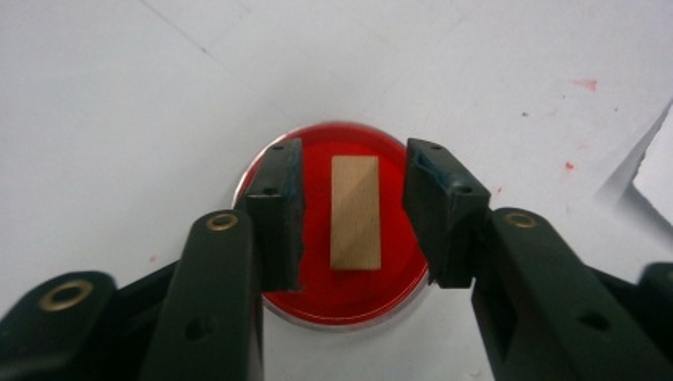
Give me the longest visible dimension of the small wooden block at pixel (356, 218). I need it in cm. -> 3.3 cm.
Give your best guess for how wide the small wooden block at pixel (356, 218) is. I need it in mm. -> 14 mm.
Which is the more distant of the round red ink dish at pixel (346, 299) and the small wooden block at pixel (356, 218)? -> The round red ink dish.
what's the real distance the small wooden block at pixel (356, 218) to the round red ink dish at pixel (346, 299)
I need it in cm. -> 3.8 cm.
